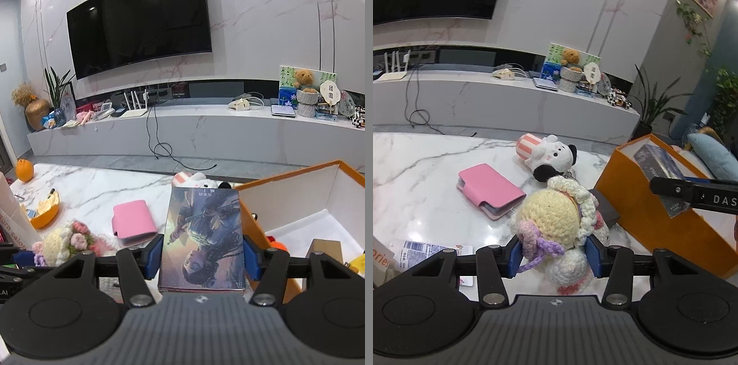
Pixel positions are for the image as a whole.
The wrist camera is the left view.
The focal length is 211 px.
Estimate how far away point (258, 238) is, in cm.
21.1
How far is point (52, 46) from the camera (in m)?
1.290
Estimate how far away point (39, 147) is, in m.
1.833
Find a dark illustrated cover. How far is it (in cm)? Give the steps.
Position in the image: (204, 238)
Endpoints: (164, 239), (242, 240)
Span in the image = √((242 − 164)² + (240 − 239)²) = 78 px
Physical span ≈ 4.9 cm
Distance from the camera = focal length × physical span / span in the image = 211 × 4.9 / 78 = 13.3 cm
